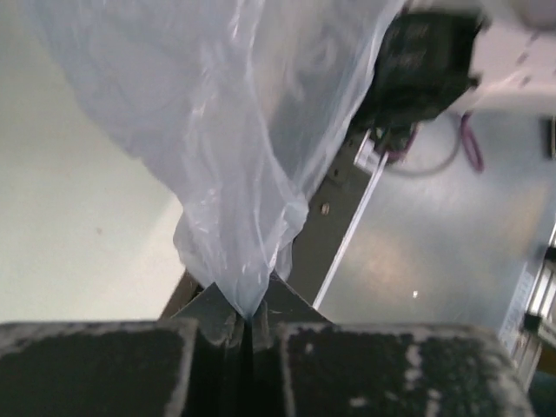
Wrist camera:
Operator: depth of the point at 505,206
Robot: 59.2cm
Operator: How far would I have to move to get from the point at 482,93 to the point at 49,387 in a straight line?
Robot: 35.2cm
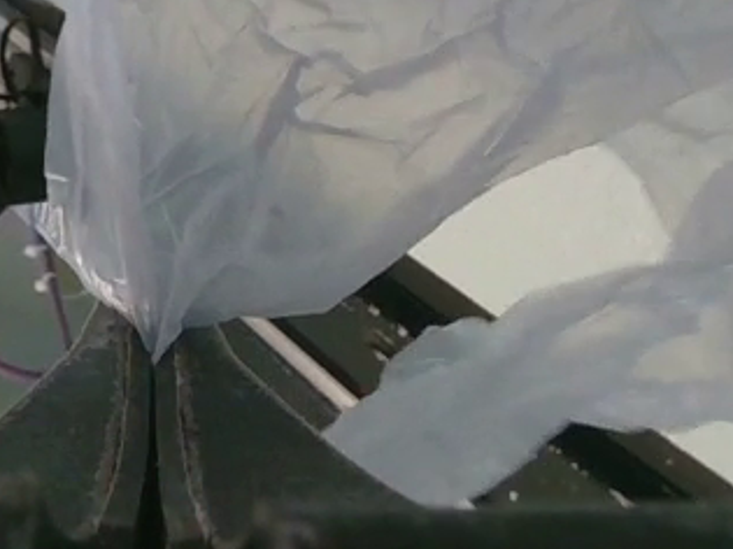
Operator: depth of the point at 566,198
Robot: 40.0cm
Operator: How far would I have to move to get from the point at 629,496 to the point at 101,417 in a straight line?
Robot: 34.7cm
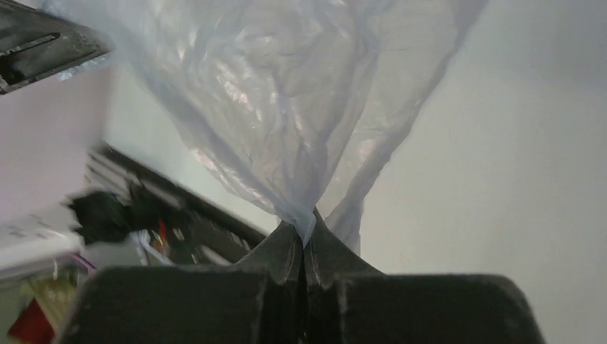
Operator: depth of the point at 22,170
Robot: 66.0cm
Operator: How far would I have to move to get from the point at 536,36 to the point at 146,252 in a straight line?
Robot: 71.5cm
